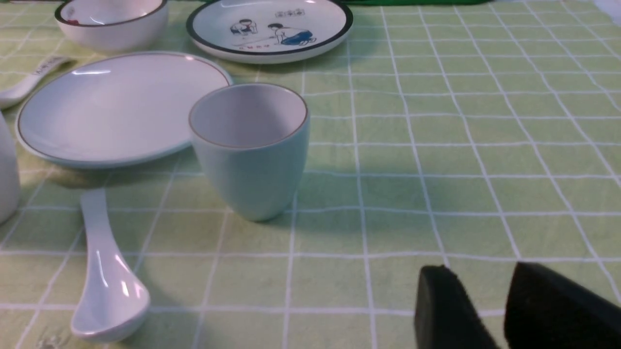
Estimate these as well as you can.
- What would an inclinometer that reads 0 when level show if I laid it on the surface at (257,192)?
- About 80 deg.
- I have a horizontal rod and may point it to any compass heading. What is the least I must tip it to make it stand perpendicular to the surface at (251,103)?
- About 11 deg.
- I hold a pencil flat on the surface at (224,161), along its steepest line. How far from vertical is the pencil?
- About 4 deg.
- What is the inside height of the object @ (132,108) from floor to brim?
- About 1.6 cm.
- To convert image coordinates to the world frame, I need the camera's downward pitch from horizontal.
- About 41 deg.
